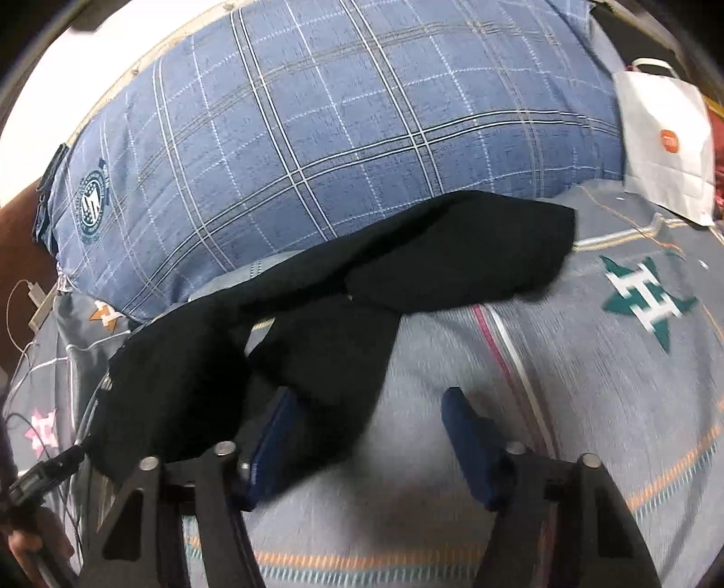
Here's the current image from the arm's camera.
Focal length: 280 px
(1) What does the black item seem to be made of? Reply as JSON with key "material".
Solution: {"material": "fabric"}
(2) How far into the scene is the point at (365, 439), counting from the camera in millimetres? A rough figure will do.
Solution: 146mm.
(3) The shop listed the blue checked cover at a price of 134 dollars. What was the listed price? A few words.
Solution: 134 dollars
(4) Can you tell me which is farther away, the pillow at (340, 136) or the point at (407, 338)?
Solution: The pillow at (340, 136).
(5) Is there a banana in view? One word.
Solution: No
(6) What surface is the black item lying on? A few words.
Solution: A grey patterned bedspread
